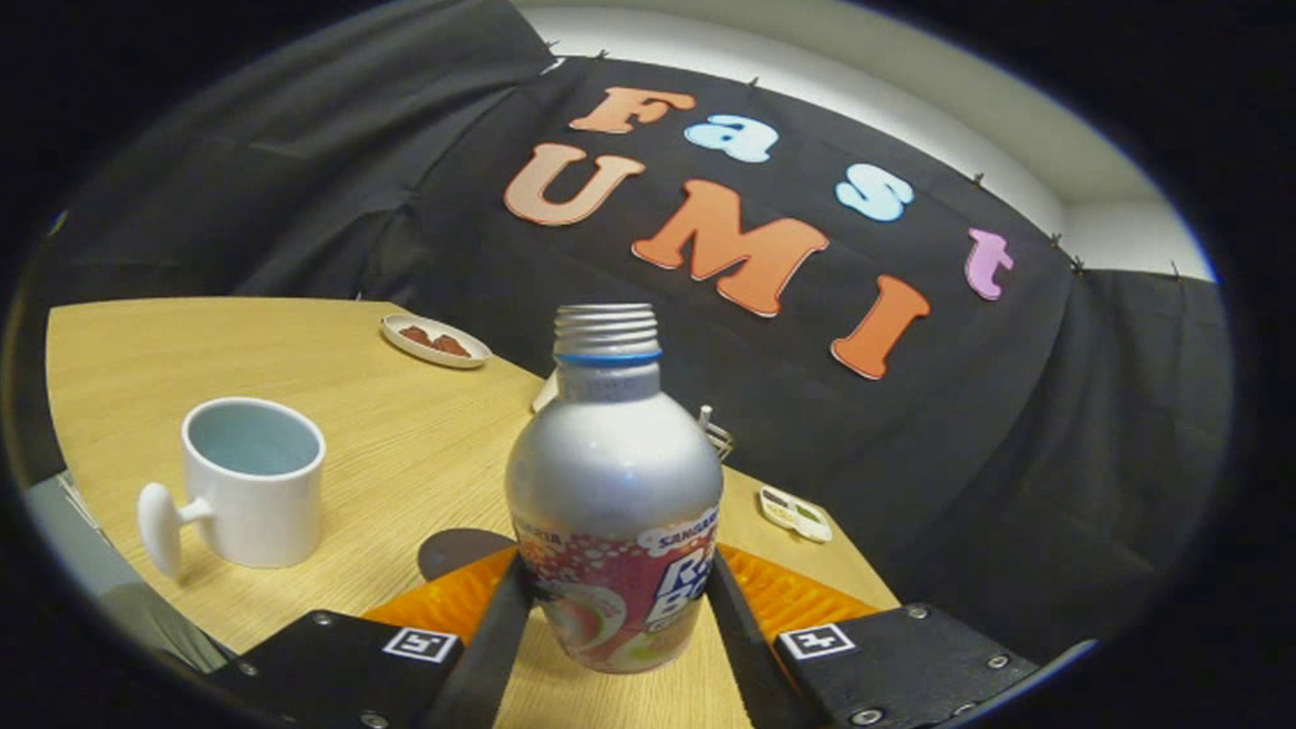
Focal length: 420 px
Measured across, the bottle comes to 6.2 centimeters.
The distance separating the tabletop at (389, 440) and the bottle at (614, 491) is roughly 36.7 centimeters.
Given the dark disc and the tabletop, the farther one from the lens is the tabletop.
